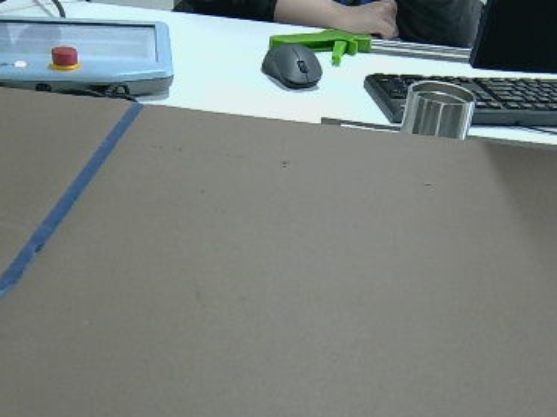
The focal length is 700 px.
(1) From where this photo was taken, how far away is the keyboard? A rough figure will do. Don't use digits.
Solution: Ninety-one centimetres
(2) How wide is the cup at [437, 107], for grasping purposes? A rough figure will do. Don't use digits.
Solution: Five centimetres
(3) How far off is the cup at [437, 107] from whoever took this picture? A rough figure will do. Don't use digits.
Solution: Fifty-eight centimetres
